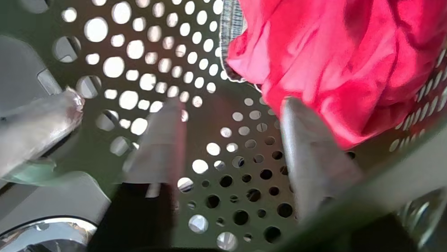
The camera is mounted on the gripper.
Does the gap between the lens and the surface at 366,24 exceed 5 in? Yes.
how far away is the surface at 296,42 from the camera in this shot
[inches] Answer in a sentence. Measured from the camera, the surface at 296,42 is 8.3 in away.
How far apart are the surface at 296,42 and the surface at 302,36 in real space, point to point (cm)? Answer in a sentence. A straight line from the surface at 296,42 to the surface at 302,36 would be 0.6 cm long.
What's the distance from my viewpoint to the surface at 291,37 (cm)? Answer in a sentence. The surface at 291,37 lies at roughly 21.1 cm from the camera.
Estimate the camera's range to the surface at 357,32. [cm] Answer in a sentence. The estimated depth of the surface at 357,32 from the camera is 18.8 cm.
